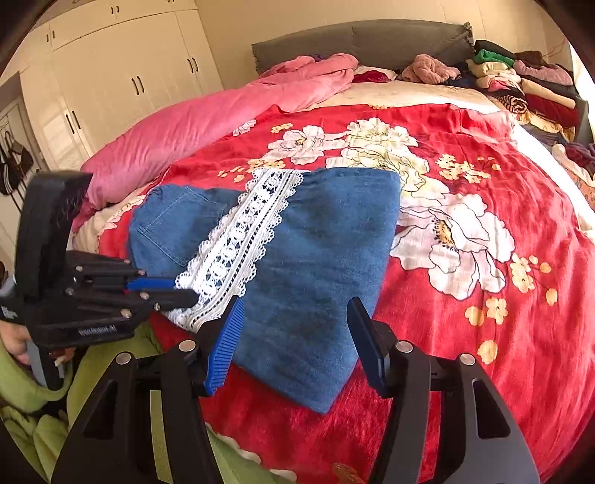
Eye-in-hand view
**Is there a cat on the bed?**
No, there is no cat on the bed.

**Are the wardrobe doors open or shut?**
Shut

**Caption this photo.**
A gripper's jaws point toward a folded piece of denim with white lace trim on a bed.

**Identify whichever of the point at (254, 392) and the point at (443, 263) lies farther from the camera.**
The point at (443, 263) lies farther out.

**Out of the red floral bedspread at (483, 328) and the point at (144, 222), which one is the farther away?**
It's the point at (144, 222).

